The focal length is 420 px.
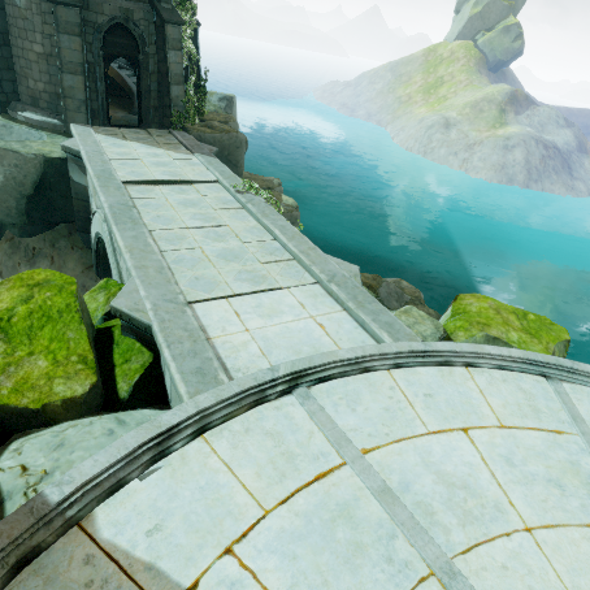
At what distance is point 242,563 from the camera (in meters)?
4.06

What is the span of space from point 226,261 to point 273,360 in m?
3.16

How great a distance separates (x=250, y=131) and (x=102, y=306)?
59682mm

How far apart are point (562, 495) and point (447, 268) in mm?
32281

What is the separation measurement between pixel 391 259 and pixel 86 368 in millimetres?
33354

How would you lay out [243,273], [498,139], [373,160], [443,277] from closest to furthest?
[243,273]
[443,277]
[498,139]
[373,160]

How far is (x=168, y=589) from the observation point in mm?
3809

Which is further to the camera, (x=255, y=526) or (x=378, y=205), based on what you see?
(x=378, y=205)

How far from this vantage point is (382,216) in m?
40.9

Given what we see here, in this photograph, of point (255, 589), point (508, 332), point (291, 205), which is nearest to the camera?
point (255, 589)

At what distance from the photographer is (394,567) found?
13.8 ft

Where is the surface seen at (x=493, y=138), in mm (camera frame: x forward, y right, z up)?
(42664, 20999, 16542)

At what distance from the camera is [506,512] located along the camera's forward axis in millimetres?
4858

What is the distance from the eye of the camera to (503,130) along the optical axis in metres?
43.6

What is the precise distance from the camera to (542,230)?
36747 mm

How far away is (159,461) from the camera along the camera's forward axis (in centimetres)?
483

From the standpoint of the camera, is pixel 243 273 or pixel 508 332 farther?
pixel 508 332

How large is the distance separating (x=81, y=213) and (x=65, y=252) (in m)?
1.66

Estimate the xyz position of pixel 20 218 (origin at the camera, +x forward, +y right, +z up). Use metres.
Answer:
(14.64, -9.34, 2.61)

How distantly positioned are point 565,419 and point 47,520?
694 cm

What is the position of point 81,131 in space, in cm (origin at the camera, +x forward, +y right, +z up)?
(1475, -739, 568)

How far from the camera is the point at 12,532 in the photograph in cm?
387

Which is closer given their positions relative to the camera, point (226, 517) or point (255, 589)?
point (255, 589)
